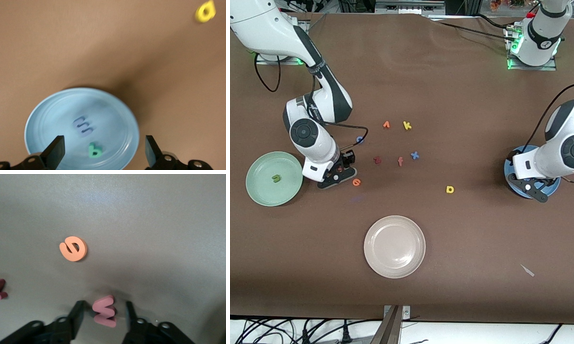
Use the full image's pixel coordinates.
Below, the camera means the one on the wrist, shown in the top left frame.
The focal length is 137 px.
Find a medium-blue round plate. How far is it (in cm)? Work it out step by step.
Pixel: (42, 117)
Edge pixels: (25, 128), (138, 128)
Size in pixels = 138 − 25 = 113 px
Physical size ≈ 18.9 cm
Depth = focal length × physical size ÷ size in pixels = 137 × 18.9 ÷ 113 = 22.9 cm
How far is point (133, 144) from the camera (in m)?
0.252
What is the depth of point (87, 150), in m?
0.269
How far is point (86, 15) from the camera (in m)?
0.206
